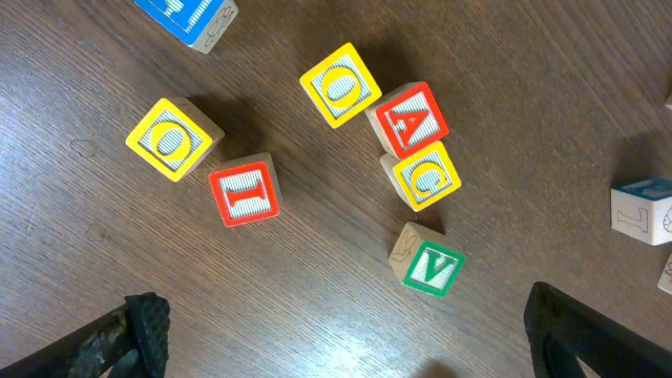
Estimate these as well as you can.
Operator: Identify the one closer to the camera: the surface at (517, 183) or the surface at (253, 32). Answer in a sentence.
Robot: In the depth comparison of the surface at (517, 183) and the surface at (253, 32), the closer one is the surface at (253, 32).
Operator: What is the true 3D distance from the surface at (284, 201) to the surface at (253, 32)? Answer in a sentence.
Robot: The direct distance between the surface at (284, 201) and the surface at (253, 32) works out to 9.6 cm.
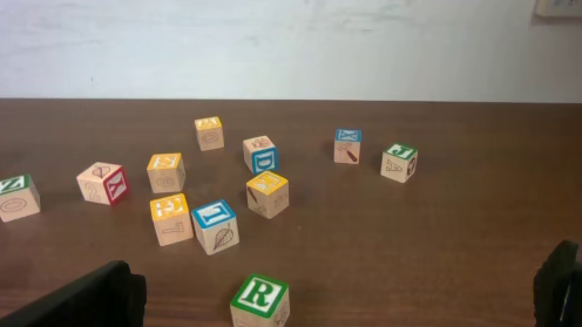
Operator: Identify the one closer to the camera: the surface at (153, 320) or the surface at (55, 304). Answer in a sentence.
Robot: In the depth comparison of the surface at (153, 320) and the surface at (55, 304), the closer one is the surface at (55, 304).
Operator: What is the true 3D distance from the surface at (96, 123) to the surface at (333, 178)? Answer in a sentence.
Robot: The direct distance between the surface at (96, 123) and the surface at (333, 178) works out to 36.3 cm.
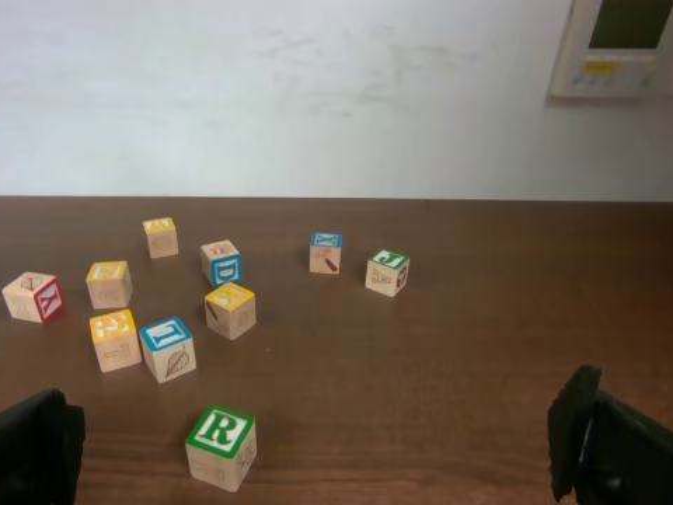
Operator: Identify the one closer to the camera: the surface at (87, 163) or the surface at (191, 298). Answer in a sentence.
Robot: In the depth comparison of the surface at (87, 163) and the surface at (191, 298), the closer one is the surface at (191, 298).
Operator: What is the true 3D distance from the surface at (191, 298) to the surface at (105, 52)? Answer in a sentence.
Robot: The direct distance between the surface at (191, 298) and the surface at (105, 52) works out to 32.5 cm.
